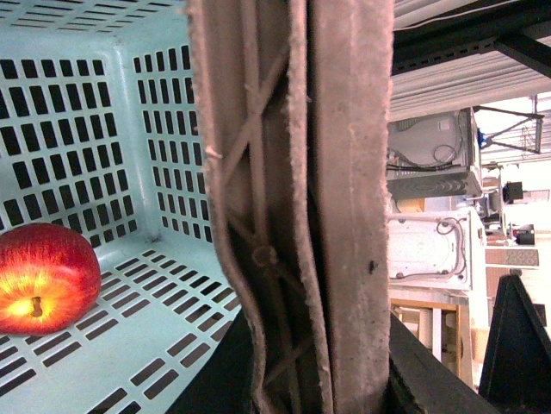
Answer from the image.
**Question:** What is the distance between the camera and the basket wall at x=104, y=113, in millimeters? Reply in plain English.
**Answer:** Approximately 309 mm.

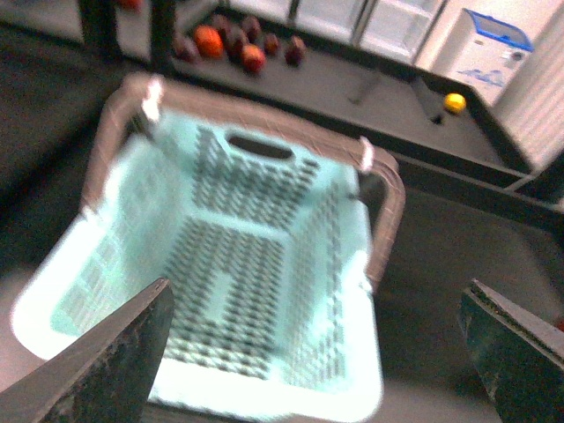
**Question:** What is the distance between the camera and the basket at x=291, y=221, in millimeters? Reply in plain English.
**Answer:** Approximately 611 mm.

